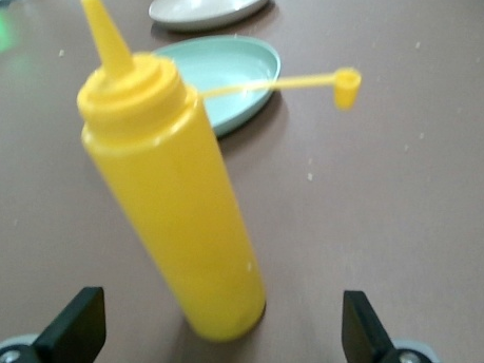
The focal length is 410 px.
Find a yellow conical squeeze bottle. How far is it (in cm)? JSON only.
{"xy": [148, 136], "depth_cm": 13.9}
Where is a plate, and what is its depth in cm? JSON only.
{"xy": [217, 0], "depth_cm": 64.7}
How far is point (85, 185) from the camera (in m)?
0.352
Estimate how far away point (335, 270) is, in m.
0.240
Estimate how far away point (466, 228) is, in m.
0.246
